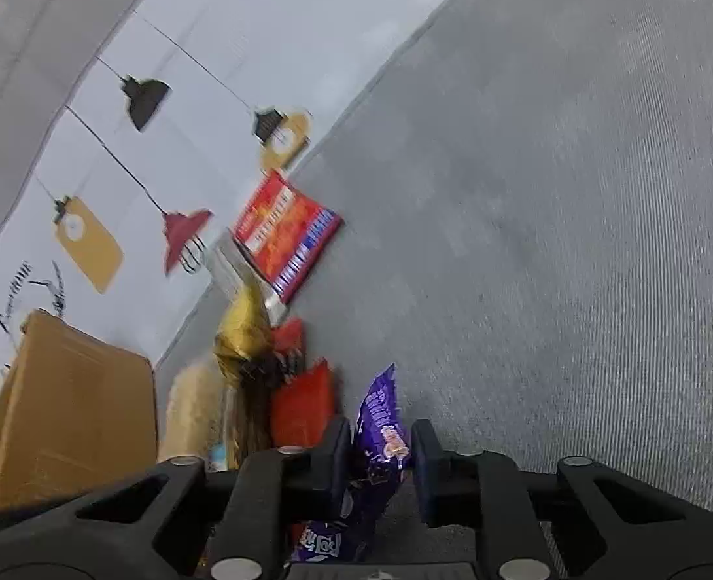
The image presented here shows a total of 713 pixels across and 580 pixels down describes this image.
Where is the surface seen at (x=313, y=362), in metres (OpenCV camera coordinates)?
(-0.023, 0.038, 0.258)

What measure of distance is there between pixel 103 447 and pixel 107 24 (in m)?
0.450

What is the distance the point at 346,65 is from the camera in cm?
38.5

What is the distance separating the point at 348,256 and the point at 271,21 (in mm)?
289

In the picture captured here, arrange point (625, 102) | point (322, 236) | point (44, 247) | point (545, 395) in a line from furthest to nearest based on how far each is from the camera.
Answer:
point (44, 247) → point (322, 236) → point (625, 102) → point (545, 395)

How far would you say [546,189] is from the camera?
19.1 centimetres

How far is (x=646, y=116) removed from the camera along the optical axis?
0.166m

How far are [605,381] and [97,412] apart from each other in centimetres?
36.7

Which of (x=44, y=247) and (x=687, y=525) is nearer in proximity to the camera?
(x=687, y=525)

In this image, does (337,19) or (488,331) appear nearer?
(488,331)

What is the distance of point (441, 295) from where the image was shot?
211mm

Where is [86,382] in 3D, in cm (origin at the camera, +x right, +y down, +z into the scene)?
(-22.9, 7.5, 36.4)

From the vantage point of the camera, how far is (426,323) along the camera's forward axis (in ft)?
0.689

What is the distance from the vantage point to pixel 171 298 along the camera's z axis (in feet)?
1.480

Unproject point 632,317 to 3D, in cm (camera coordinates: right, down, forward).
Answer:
(8.9, 0.8, 14.1)

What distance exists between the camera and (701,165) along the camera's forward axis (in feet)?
0.458

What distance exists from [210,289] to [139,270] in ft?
0.389

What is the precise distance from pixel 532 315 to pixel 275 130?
1.042 feet

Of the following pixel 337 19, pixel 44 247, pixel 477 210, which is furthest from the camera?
pixel 44 247

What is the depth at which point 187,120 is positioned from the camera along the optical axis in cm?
44.8

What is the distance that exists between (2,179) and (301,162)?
44.6cm

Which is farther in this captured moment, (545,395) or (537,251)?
(537,251)

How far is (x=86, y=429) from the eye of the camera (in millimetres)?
331
